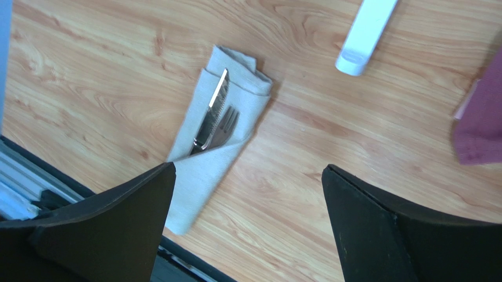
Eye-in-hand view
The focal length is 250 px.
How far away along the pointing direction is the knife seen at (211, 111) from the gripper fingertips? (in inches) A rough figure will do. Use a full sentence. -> The along-axis distance from the fingertips to the knife seen at (211, 111) works out to 6 inches.
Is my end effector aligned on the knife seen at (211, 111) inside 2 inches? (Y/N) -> N
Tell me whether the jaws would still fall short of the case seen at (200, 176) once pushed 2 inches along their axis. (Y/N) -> Y
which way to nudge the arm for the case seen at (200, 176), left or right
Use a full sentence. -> With respect to the fingers, the case seen at (200, 176) is located on the left.
